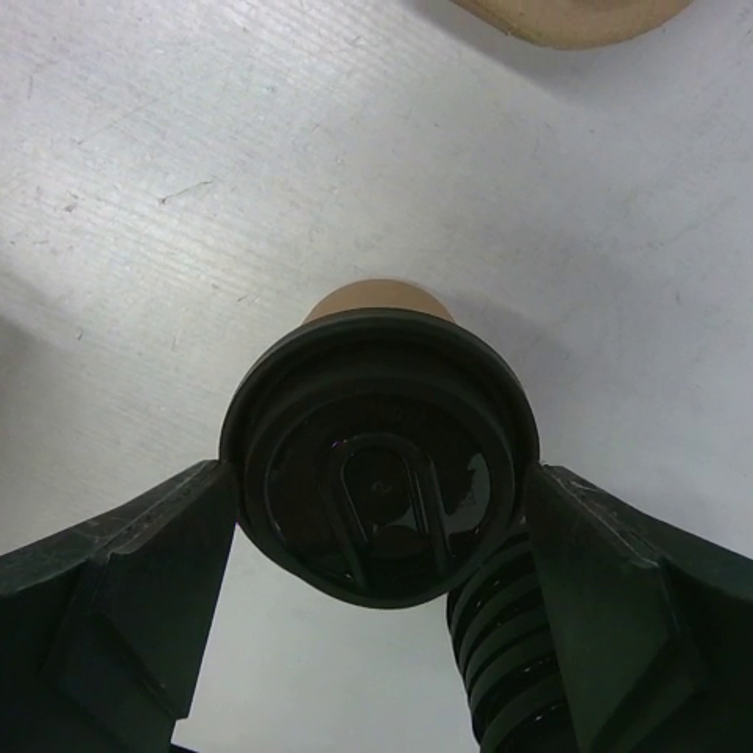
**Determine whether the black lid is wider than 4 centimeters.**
yes

